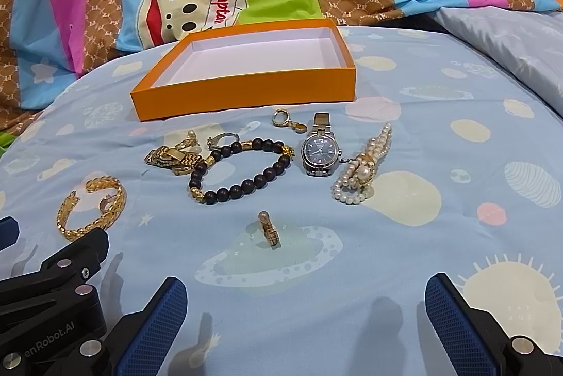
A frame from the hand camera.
Is the width of the silver watch seen at (320, 149) above 0.06 m?
=> No
Any idea how far the silver watch seen at (320, 149) is from the orange-rimmed box seen at (251, 62)? In metres, please. Round it. Tell me briefly.
=> Approximately 0.22 m.
